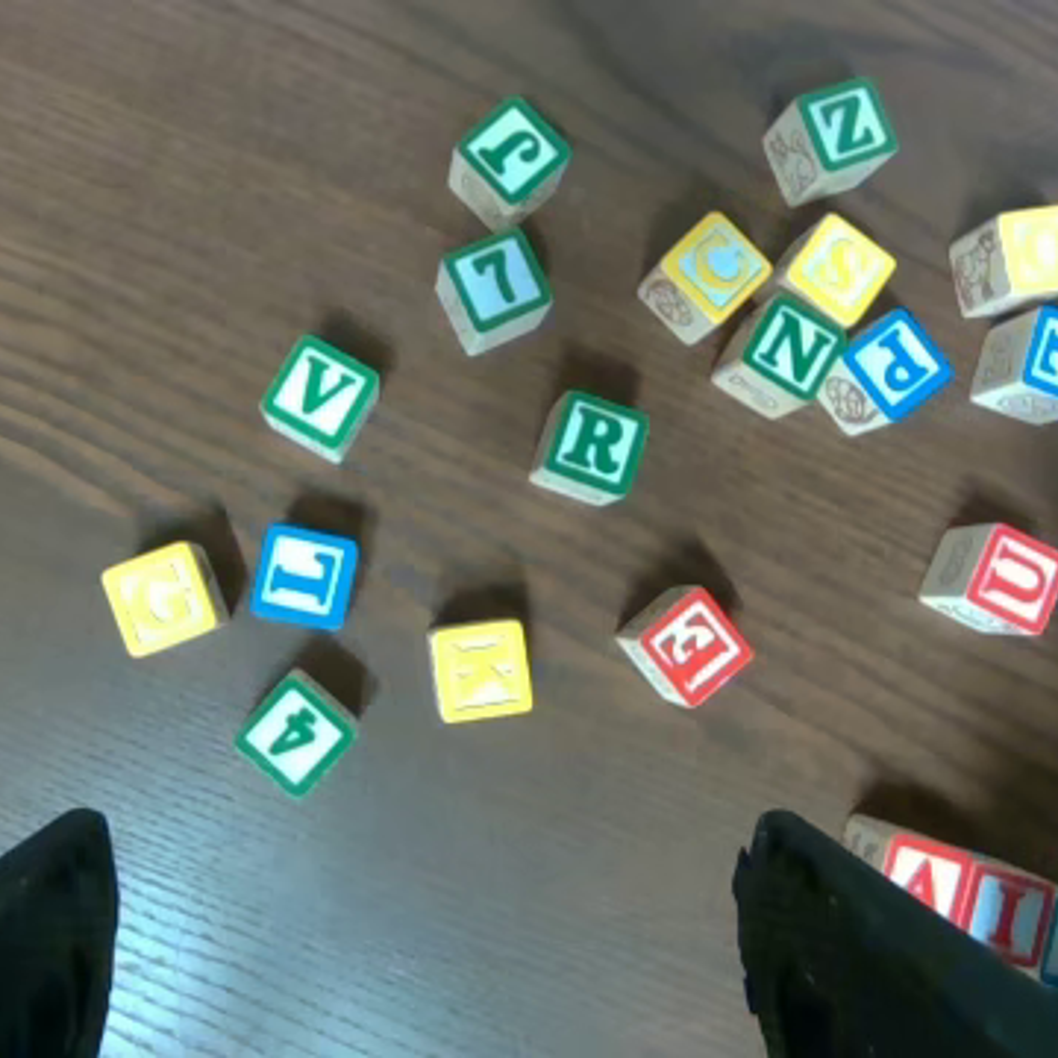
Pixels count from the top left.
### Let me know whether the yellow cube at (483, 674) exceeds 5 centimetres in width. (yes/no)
no

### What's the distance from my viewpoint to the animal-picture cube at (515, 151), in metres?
0.328 metres

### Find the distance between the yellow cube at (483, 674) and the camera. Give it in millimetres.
314 millimetres

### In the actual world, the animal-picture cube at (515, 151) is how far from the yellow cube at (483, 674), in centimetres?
17.9 centimetres

